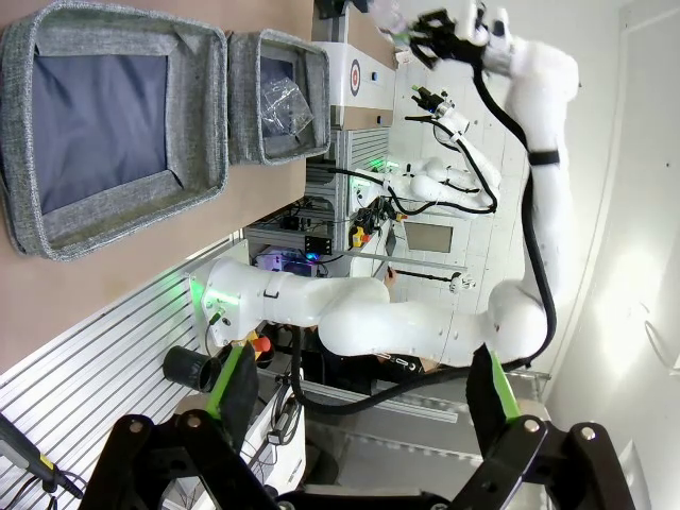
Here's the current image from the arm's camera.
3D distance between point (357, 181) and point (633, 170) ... 7.2 feet.
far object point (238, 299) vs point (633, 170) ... Point (633, 170).
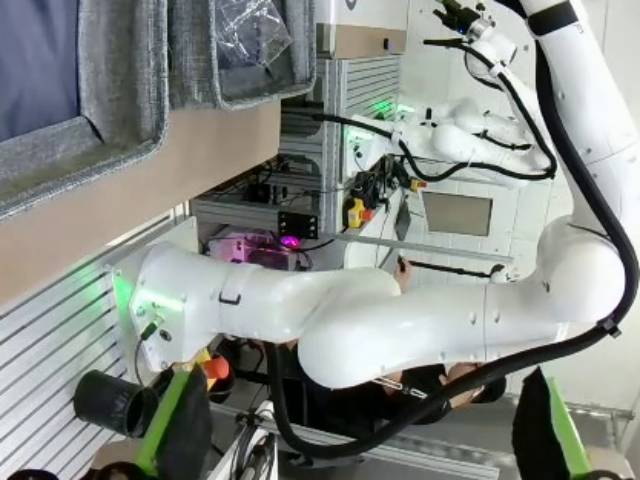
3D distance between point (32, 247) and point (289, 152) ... 4.8 feet.
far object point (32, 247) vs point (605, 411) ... Point (605, 411).
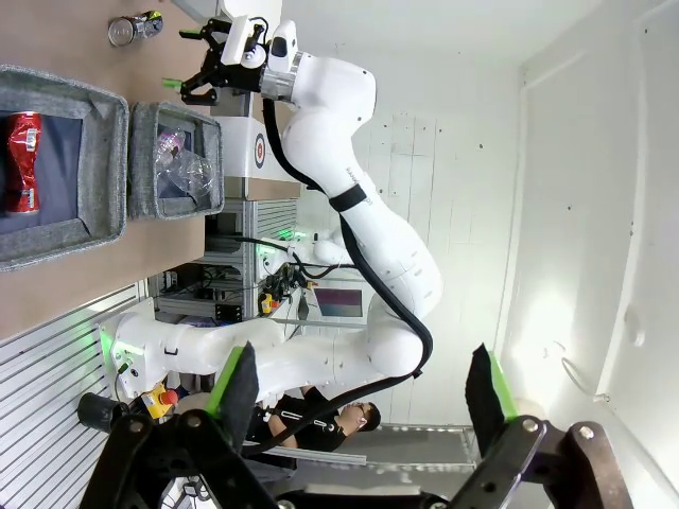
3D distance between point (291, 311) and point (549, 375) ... 6.1 feet.
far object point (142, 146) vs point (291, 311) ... Point (291, 311).
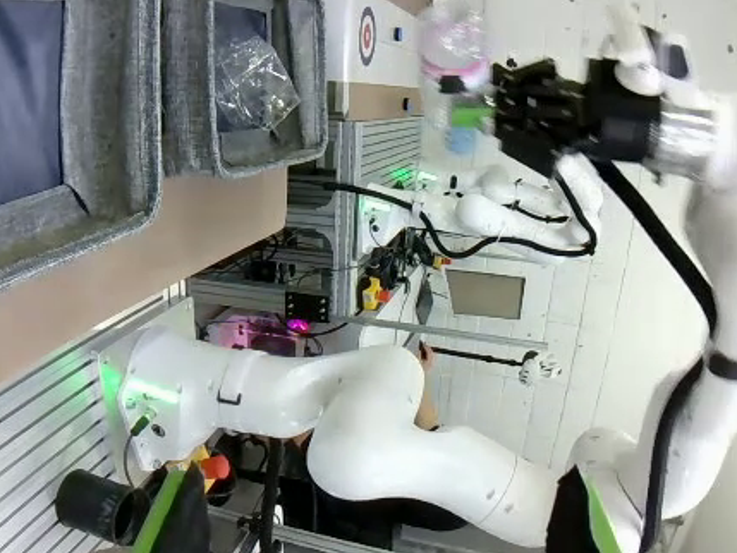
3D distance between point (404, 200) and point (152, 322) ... 3.7 feet.
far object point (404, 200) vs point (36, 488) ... Point (404, 200).
